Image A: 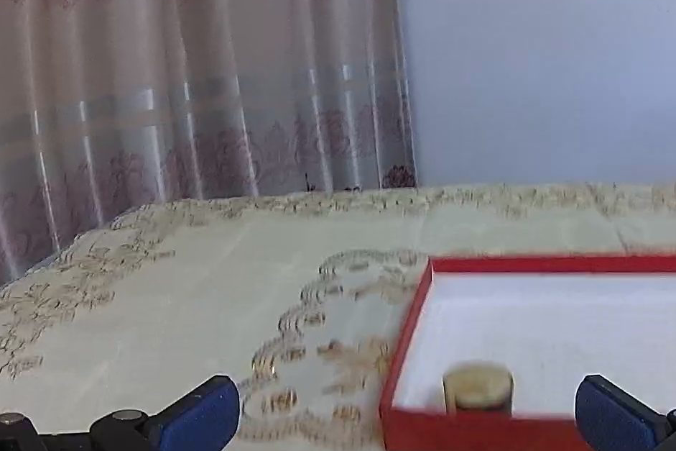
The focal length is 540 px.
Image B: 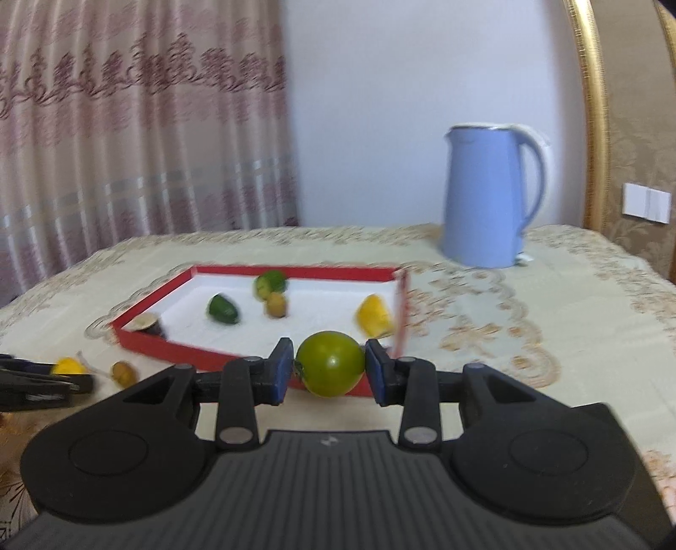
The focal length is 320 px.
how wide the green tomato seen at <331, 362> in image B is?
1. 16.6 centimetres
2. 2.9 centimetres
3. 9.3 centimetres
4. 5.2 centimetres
2. 2.9 centimetres
